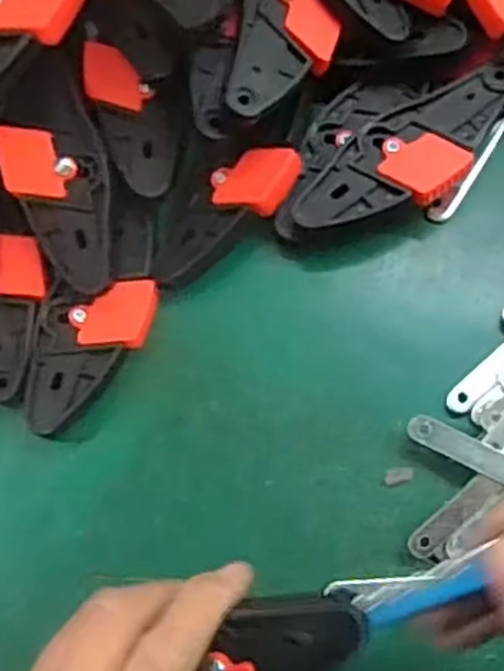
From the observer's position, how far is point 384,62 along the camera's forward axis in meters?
0.411

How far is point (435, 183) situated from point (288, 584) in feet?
0.650

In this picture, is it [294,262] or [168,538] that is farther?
[294,262]

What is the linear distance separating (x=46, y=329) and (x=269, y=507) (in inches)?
5.26

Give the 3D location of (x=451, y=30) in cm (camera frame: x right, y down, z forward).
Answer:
(9.6, -14.3, 39.5)

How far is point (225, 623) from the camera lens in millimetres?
275

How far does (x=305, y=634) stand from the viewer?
0.268 meters

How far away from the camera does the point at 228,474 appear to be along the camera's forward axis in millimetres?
376

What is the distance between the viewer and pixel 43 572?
0.373 metres

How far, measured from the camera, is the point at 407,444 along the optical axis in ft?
1.204

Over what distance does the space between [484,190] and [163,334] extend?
0.578 feet

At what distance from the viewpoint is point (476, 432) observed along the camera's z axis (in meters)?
0.364

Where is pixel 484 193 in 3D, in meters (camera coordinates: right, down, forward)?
(0.119, -0.071, 0.412)

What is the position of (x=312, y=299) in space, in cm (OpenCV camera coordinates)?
(3.0, -1.6, 39.8)

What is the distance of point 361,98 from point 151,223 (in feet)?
0.396

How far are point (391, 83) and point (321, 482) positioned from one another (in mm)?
200

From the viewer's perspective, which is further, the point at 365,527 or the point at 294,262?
the point at 294,262

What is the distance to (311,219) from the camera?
0.387m

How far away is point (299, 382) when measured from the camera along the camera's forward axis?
38.5 cm

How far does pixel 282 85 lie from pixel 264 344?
11.8 centimetres
